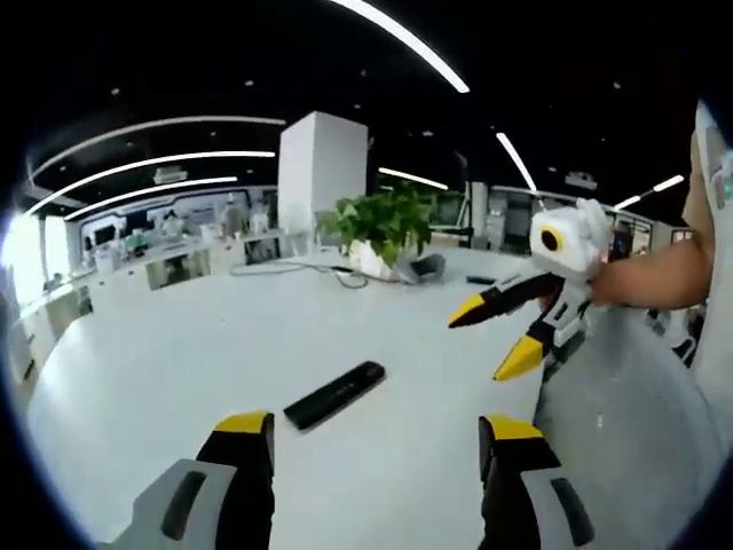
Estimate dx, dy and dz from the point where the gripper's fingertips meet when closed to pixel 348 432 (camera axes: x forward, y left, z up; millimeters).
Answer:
(105, 30, -98)

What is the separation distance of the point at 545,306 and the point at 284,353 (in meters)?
0.386

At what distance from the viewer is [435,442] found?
0.215m

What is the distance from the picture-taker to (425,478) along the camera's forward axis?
17.3cm

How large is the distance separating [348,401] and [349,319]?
243mm

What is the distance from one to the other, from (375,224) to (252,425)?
68.2cm

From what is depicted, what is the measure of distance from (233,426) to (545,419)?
328 mm

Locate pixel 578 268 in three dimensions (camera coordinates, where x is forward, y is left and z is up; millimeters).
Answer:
(171, -188, 24)

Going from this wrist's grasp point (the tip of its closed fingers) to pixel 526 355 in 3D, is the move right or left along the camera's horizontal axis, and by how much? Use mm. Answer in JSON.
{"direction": "right", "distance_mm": 129}

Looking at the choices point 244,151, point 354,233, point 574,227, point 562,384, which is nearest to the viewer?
point 574,227

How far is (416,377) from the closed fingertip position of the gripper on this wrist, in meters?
0.218

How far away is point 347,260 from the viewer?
3.506ft

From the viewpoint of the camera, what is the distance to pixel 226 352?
356 mm

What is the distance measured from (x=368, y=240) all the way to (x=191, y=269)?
3.548 metres

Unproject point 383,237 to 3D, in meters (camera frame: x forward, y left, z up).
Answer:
(0.752, -0.012, 0.177)

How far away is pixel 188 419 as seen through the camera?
20.1cm

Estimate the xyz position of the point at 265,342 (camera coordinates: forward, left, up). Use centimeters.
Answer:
(40.2, 20.8, -8.7)

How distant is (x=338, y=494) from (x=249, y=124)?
472.8cm

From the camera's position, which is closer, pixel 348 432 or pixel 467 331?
pixel 348 432

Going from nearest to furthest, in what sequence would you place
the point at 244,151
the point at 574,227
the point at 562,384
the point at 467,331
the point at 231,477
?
the point at 231,477
the point at 574,227
the point at 562,384
the point at 467,331
the point at 244,151

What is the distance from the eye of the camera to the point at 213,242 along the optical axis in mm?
2252

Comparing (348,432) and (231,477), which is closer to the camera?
(231,477)

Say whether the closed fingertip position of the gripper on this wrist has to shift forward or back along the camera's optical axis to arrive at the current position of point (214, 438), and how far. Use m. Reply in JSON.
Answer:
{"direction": "back", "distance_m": 0.054}

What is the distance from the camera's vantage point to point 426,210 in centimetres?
71.2

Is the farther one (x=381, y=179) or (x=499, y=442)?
(x=381, y=179)

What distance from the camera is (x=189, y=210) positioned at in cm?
347.0

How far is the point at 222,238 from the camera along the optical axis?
2.424m
